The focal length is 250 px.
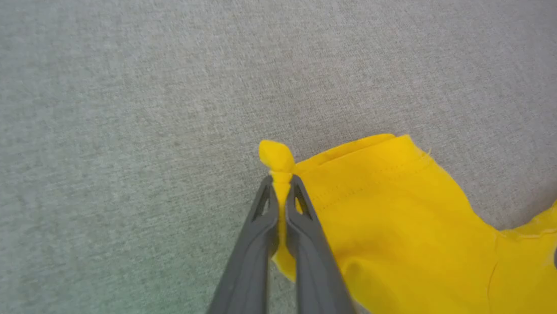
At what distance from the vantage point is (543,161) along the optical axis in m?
0.161

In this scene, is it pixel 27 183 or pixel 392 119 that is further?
pixel 392 119

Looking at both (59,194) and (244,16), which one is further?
(244,16)

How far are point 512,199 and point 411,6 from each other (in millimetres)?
149

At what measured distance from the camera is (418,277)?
10.5cm

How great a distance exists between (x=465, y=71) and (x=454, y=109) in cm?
3.8

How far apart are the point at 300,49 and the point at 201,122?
0.223 feet

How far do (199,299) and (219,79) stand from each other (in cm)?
9.5

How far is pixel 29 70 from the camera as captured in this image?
10.3 centimetres

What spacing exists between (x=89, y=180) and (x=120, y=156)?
0.55 inches

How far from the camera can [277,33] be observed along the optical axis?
13.6 centimetres

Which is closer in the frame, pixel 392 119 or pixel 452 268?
pixel 452 268

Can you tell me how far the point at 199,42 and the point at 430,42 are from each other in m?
0.151

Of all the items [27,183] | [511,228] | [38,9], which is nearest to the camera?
[27,183]

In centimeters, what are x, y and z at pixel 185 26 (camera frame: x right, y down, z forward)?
(-4.6, -6.4, 12.5)

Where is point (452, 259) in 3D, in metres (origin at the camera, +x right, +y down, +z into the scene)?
(0.083, 0.049, 0.111)

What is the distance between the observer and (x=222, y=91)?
118 millimetres

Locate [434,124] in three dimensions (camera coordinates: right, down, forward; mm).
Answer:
(94, -20, 143)

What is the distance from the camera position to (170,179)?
0.335ft

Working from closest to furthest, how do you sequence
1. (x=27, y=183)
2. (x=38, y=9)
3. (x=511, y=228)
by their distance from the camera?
(x=27, y=183) < (x=38, y=9) < (x=511, y=228)

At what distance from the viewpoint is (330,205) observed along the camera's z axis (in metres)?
0.112

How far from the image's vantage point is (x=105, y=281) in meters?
0.088

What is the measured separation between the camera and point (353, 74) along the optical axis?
0.140 m
